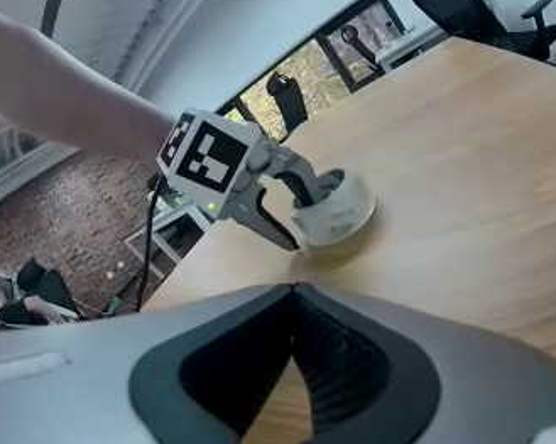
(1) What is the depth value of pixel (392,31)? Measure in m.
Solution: 2.19 m or so.
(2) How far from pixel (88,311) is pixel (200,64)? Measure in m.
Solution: I'd say 4.18 m.
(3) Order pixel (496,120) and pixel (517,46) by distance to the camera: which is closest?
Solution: Pixel (496,120), it seems.
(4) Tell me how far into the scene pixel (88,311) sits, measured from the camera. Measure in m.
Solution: The camera is 3.60 m from pixel (88,311).
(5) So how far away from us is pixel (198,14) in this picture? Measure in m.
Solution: Approximately 2.70 m.
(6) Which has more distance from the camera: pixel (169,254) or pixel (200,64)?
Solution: My answer is pixel (200,64).
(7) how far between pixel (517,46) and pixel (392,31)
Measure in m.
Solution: Just about 1.86 m.
